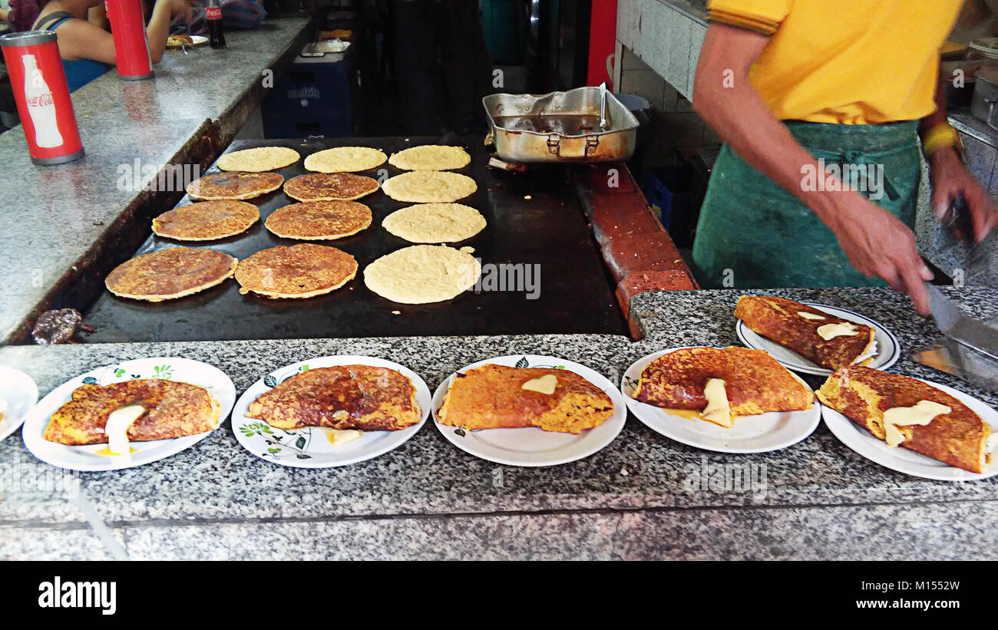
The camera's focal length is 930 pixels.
### The white plate near x=122, y=375 — how long is it (millimeters)? Roughly is fine. Just the number.
237

### Measure the golden corn pancake near x=735, y=377 for me, longest side. [millimeters] Roughly is fine. Just the number.
184

